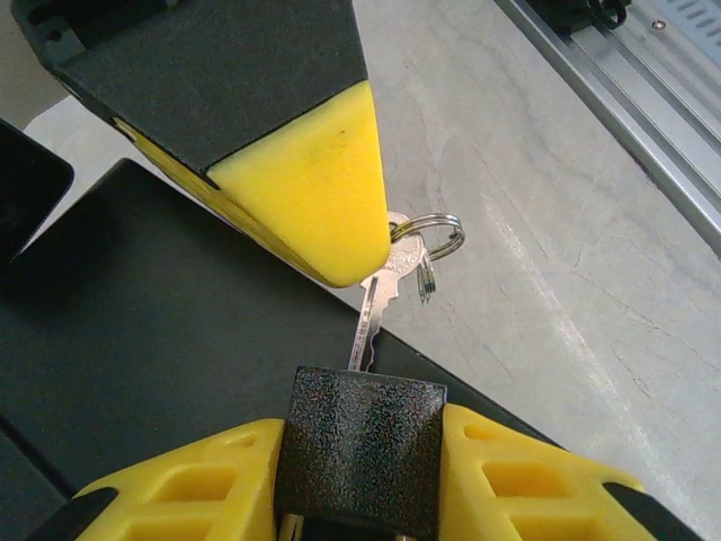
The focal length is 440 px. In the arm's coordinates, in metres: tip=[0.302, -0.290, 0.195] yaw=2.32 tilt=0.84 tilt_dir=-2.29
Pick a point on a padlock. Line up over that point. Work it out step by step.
Padlock: at (362, 433)
Going straight down, the gripper lands at: (357, 439)
Gap right in the image ≈ 0.002 m
Gap up in the image ≈ 0.001 m
Image right, in the arm's axes = (cos(yaw), sin(yaw)) = (cos(2.32), sin(2.32)) = (-0.681, 0.732)
Image up, in the arm's axes = (-sin(yaw), cos(yaw)) = (-0.732, -0.681)
Move = gap right × image right + gap up × image up = 0.002 × (-0.681, 0.732) + 0.001 × (-0.732, -0.681) = (-0.002, 0.001) m
Goal = tip + move = (0.302, -0.290) + (-0.002, 0.001) = (0.300, -0.289) m
Distance to move = √((-0.002)² + 0.001²) = 0.002 m
Lined up already (within 0.02 m)? 0.002 < 0.02, so yes
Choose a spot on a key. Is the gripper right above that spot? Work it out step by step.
Key: at (372, 311)
Going straight down, the gripper lands at: (357, 439)
Gap right in the image ≈ 0.004 m
Gap up in the image ≈ 0.029 m
Image right, in the arm's axes = (cos(yaw), sin(yaw)) = (cos(2.32), sin(2.32)) = (-0.681, 0.732)
Image up, in the arm's axes = (-sin(yaw), cos(yaw)) = (-0.732, -0.681)
Move = gap right × image right + gap up × image up = 0.004 × (-0.681, 0.732) + 0.029 × (-0.732, -0.681) = (-0.024, -0.017) m
Goal = tip + move = (0.302, -0.290) + (-0.024, -0.017) = (0.278, -0.307) m
Distance to move = √((-0.024)² + (-0.017)²) = 0.029 m
Lined up (within 0.02 m)? 0.029 ≥ 0.02, so no
